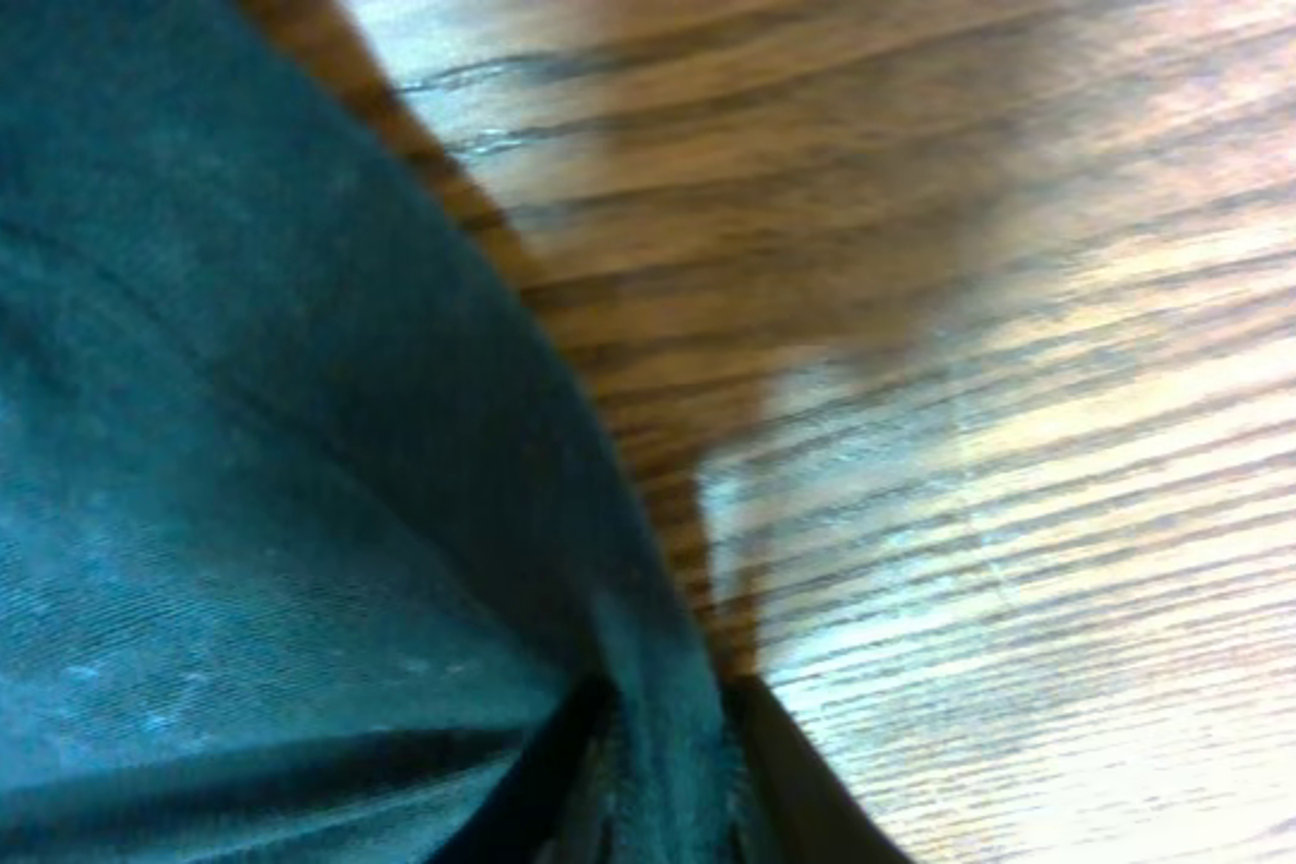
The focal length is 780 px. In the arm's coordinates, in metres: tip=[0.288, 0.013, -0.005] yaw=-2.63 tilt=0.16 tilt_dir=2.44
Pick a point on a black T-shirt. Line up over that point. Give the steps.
Black T-shirt: at (193, 481)
Spot straight below the gripper: (665, 714)
Gap right in the picture: about -0.045 m
Gap up in the picture: about 0.037 m
Picture right, in the arm's axes = (cos(yaw), sin(yaw)) = (cos(-2.63), sin(-2.63)) = (-0.872, -0.490)
Picture up, in the arm's axes = (-sin(yaw), cos(yaw)) = (0.490, -0.872)
Move = gap right * picture right + gap up * picture up = -0.045 * (-0.872, -0.490) + 0.037 * (0.490, -0.872) = (0.057, -0.010) m
Goal = tip + move = (0.288, 0.013) + (0.057, -0.010) = (0.345, 0.003) m
Distance to move = sqrt(0.057^2 + (-0.010)^2) = 0.058 m
Lined up already (within 0.02 m)? 0.058 >= 0.02, so no
